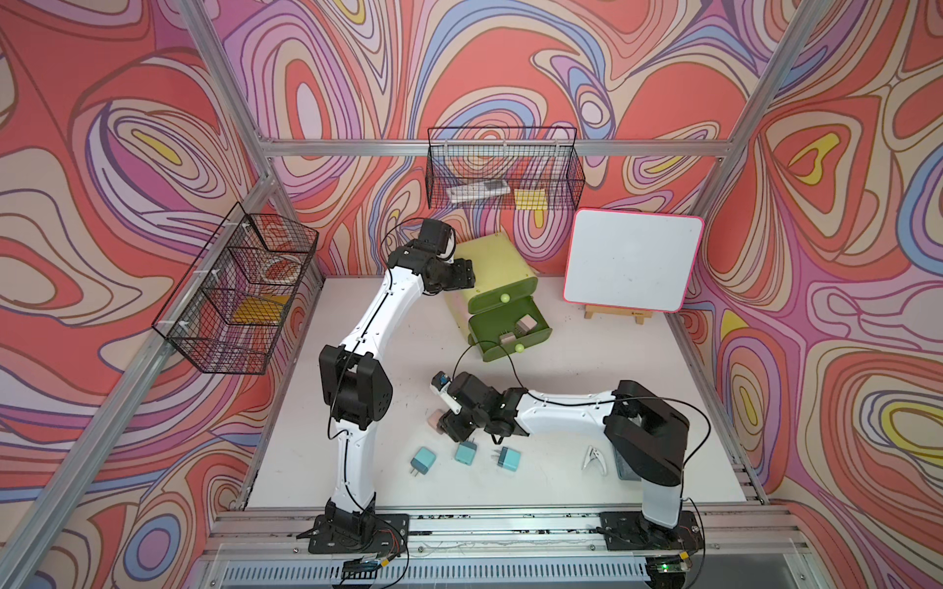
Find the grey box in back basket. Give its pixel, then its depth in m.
(472, 192), 0.908 m
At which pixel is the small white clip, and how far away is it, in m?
(593, 453), 0.839 m
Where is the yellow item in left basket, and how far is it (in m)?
(253, 309), 0.728 m
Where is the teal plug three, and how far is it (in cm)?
(509, 458), 84.1 cm
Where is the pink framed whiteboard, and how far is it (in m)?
(616, 257), 1.027 m
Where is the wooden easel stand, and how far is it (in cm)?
(590, 310), 108.5 cm
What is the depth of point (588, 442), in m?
0.87
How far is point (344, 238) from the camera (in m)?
1.14
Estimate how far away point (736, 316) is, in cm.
90.9
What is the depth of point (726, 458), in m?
0.85
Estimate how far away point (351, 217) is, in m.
1.08
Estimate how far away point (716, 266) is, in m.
1.00
